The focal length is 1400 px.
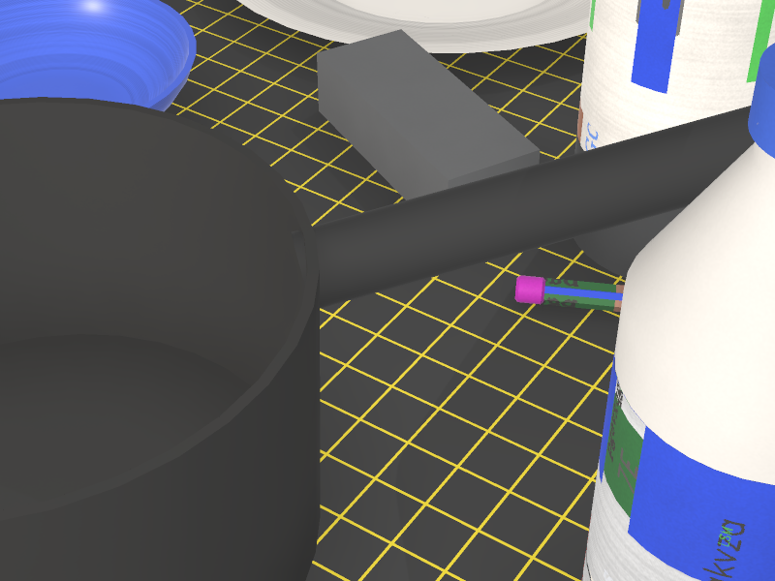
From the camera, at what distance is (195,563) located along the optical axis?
0.335m

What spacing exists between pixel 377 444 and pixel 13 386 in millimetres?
121

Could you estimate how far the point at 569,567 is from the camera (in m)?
0.406

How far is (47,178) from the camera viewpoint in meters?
0.438

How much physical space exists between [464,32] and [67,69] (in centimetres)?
17.5

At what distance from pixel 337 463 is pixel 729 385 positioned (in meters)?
0.188

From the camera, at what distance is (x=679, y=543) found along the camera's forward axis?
0.303 meters

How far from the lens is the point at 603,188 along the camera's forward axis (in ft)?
1.216

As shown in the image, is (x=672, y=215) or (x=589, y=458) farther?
(x=672, y=215)

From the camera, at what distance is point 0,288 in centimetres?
46.0

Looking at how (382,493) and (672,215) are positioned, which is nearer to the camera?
(382,493)

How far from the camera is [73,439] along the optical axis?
440mm

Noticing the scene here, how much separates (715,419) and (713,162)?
114mm

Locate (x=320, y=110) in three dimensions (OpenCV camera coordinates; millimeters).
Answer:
(-28, -76, 592)

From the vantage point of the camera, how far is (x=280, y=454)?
0.349 meters

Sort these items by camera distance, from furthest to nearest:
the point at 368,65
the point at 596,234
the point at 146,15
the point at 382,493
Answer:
the point at 146,15, the point at 368,65, the point at 596,234, the point at 382,493

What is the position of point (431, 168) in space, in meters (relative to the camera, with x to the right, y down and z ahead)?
(0.016, -0.045, 0.515)

